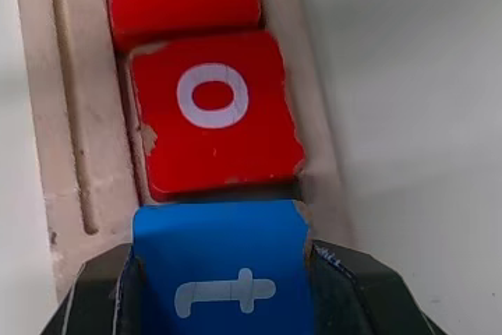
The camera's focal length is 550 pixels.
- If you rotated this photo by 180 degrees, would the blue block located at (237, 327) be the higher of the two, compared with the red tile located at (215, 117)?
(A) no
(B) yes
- B
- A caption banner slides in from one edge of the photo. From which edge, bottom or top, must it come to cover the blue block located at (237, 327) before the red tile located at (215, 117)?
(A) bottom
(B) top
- A
